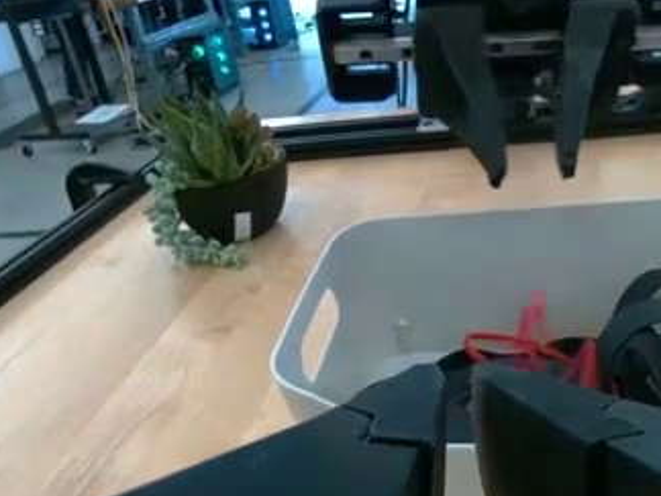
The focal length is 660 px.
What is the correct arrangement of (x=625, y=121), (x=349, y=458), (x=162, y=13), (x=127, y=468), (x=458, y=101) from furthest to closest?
(x=162, y=13) → (x=625, y=121) → (x=127, y=468) → (x=458, y=101) → (x=349, y=458)

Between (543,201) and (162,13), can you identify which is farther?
(162,13)

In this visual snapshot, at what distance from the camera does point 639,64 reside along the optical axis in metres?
0.307

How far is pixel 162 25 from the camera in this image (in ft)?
14.668

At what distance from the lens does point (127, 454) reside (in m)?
0.340

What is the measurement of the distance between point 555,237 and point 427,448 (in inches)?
10.62

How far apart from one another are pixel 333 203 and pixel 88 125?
157.00 inches

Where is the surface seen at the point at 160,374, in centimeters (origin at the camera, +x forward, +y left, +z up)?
(40.1, 10.0, -7.5)

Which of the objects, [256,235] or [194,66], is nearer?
[256,235]

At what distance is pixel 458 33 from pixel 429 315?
0.143 m

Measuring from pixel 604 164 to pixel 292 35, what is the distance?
14.706 ft

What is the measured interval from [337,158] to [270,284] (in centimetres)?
26.2

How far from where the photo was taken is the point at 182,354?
414 millimetres

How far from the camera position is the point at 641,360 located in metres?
0.261

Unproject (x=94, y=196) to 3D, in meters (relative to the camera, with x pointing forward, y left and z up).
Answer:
(0.721, 0.246, 0.053)

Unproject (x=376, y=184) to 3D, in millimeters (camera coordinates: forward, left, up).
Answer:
(610, -43, 58)

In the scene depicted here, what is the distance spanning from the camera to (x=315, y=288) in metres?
0.294

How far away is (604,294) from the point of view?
0.317 meters

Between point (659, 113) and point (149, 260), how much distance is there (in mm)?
480

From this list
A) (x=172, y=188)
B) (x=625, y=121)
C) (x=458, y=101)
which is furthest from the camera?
(x=625, y=121)

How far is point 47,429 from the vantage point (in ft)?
1.222

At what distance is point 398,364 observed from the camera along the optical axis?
0.351 meters

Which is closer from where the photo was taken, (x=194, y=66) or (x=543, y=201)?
(x=543, y=201)
